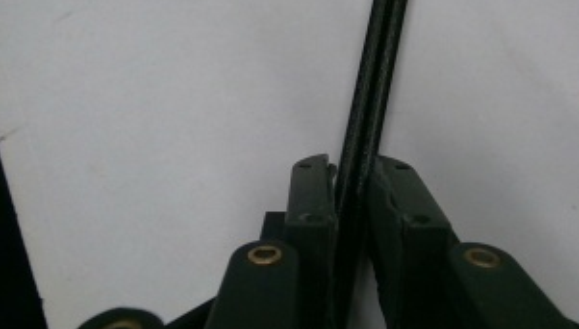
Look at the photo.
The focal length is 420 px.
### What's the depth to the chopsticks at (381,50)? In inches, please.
5.0 inches.

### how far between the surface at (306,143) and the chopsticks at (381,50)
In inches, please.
1.5 inches.

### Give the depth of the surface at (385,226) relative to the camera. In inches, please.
3.0 inches.

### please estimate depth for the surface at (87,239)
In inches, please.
4.5 inches.

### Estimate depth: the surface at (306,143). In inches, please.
4.7 inches.

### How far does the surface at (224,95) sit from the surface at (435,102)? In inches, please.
2.5 inches.

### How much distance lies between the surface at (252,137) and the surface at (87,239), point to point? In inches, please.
2.1 inches.

